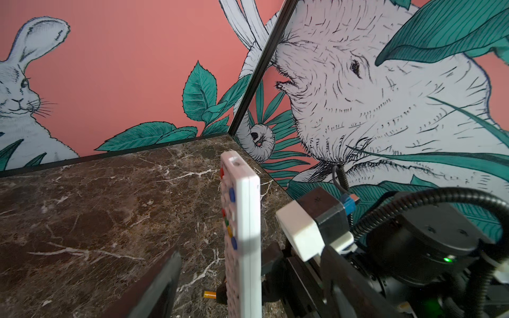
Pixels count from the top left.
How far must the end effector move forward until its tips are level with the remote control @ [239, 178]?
1.8 cm.

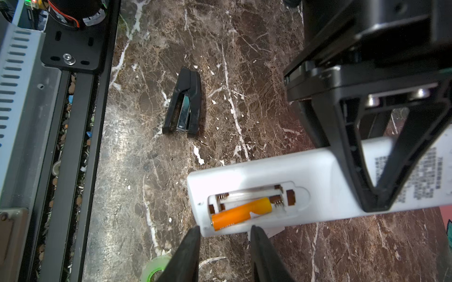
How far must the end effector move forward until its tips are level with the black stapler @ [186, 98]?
19.0 cm.

